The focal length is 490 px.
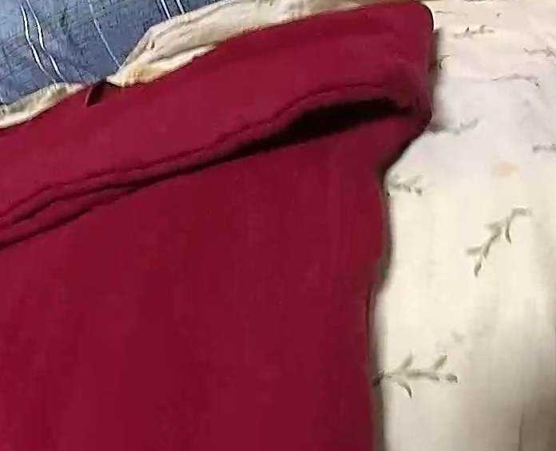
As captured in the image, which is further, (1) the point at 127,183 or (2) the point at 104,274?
(1) the point at 127,183

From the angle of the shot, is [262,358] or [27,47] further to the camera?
[27,47]

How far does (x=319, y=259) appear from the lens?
0.164m

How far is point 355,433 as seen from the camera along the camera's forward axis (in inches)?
4.65

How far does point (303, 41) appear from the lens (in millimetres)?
268

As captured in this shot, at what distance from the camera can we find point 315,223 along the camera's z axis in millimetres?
177

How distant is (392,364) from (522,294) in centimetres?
4.3

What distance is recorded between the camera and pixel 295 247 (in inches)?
6.77

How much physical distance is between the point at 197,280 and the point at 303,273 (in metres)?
0.041

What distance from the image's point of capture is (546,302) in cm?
12.3

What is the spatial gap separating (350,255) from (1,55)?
47.8 centimetres

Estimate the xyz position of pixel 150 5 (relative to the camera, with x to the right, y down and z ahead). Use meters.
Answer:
(-0.114, -0.211, 0.416)

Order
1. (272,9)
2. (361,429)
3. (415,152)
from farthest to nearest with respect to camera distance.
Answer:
(272,9) → (415,152) → (361,429)

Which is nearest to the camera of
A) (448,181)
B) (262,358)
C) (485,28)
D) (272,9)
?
(262,358)

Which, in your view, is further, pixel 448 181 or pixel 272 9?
pixel 272 9

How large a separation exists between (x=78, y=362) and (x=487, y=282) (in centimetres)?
14.7

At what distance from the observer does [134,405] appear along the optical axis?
148mm

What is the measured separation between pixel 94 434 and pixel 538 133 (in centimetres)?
20.1

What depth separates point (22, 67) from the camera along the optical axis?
1.499 feet

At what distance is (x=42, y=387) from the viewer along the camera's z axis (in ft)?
0.557

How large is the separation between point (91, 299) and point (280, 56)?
0.161m

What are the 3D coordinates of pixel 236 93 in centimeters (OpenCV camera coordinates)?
(-2.1, -6.8, 24.4)

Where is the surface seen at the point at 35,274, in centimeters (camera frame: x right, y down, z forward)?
(-12.2, 1.9, 22.5)
